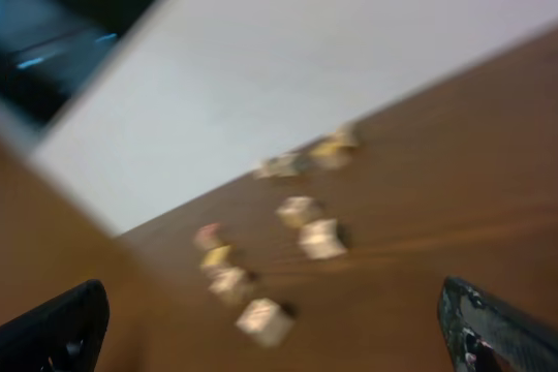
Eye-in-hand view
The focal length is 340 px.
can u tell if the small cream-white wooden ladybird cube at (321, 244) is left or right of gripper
Right.
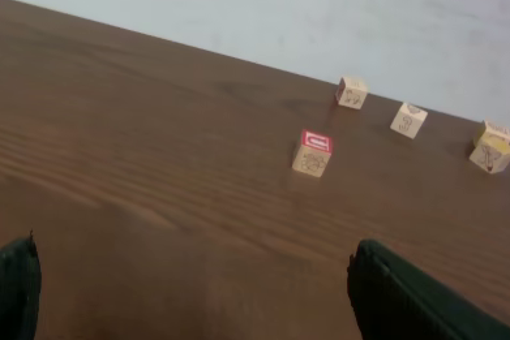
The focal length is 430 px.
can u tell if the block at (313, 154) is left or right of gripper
Right.
